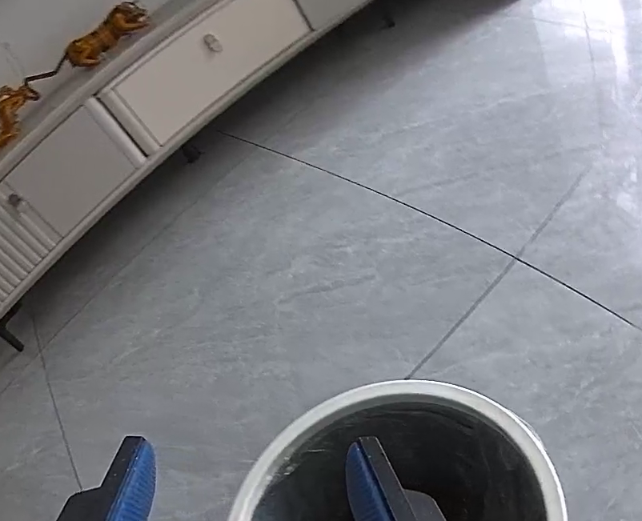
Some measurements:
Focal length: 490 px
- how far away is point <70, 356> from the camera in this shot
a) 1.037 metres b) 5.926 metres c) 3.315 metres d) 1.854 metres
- a
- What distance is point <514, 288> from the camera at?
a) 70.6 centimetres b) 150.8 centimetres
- a
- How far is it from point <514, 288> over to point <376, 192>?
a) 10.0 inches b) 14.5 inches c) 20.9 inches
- b
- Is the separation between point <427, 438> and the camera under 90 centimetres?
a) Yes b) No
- a
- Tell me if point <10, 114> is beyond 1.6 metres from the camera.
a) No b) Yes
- a
